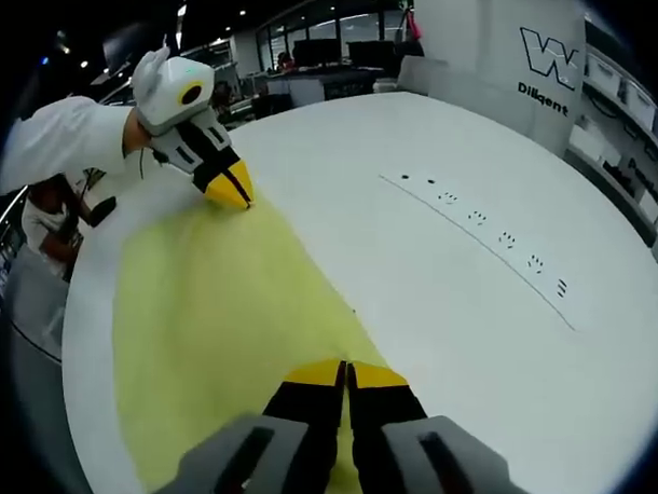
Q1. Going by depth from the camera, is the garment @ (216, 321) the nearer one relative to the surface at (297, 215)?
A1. Yes.

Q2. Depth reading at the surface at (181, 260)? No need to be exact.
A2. 20 cm.

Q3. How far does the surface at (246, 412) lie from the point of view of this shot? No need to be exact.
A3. 11 cm.

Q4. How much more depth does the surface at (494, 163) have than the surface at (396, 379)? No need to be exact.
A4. 21 cm.

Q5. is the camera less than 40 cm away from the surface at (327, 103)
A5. No.

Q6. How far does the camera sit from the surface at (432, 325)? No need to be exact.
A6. 14 cm.

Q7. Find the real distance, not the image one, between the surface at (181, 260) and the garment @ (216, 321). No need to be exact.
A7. 9 cm.

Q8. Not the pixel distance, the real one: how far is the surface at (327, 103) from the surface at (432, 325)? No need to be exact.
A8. 68 cm.

